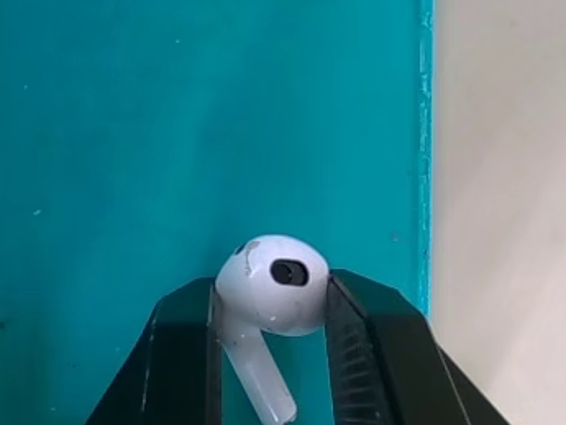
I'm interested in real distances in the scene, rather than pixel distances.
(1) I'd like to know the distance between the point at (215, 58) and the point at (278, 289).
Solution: Around 2 in, point to point.
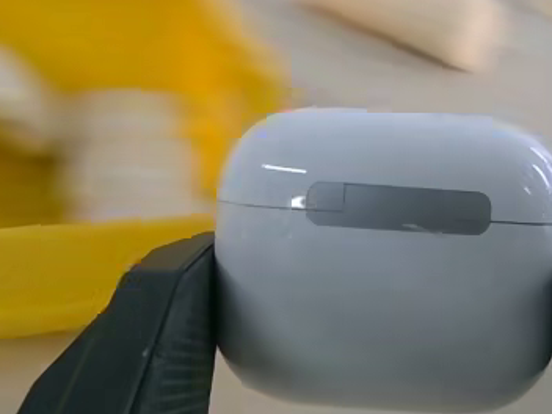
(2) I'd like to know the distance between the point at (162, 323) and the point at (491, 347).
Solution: Around 2 in, point to point.
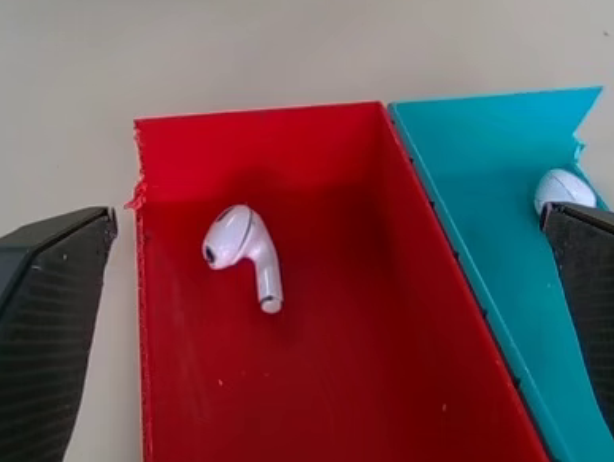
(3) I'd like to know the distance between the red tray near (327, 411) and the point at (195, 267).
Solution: Around 3 in, point to point.
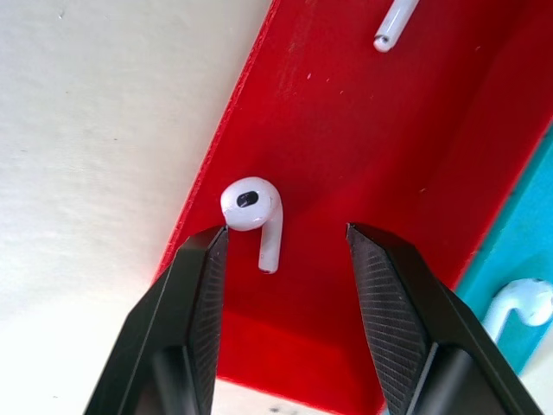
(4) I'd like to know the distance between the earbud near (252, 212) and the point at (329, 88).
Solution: Around 2 in, point to point.
